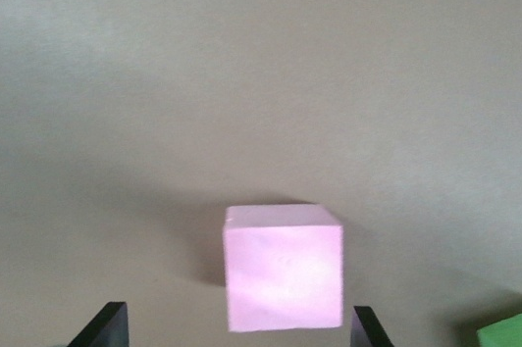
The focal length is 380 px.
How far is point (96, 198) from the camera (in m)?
0.254
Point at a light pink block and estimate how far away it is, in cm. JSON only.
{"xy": [283, 268], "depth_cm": 20.2}
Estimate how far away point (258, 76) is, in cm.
24.8
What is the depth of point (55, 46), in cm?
24.1
